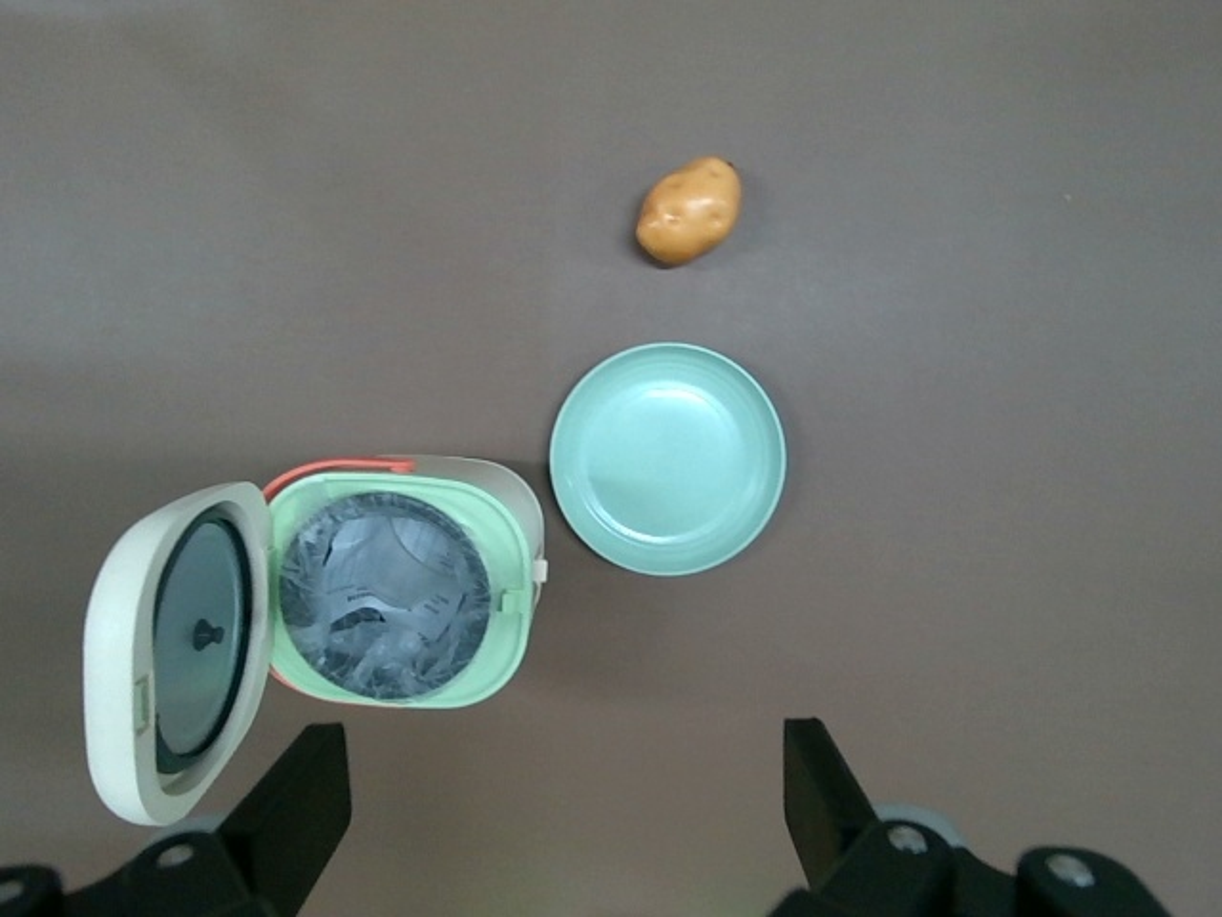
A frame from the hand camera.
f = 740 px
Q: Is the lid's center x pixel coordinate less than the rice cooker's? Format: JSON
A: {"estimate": "yes"}
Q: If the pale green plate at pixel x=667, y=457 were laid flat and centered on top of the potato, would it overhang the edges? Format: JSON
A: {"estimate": "yes"}
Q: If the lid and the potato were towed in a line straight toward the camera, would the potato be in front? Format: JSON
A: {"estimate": "no"}
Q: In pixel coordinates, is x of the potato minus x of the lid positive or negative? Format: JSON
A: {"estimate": "positive"}
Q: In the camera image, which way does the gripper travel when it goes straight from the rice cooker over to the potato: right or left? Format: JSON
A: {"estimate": "right"}
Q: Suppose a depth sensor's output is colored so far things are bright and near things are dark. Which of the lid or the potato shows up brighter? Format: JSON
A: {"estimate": "the potato"}
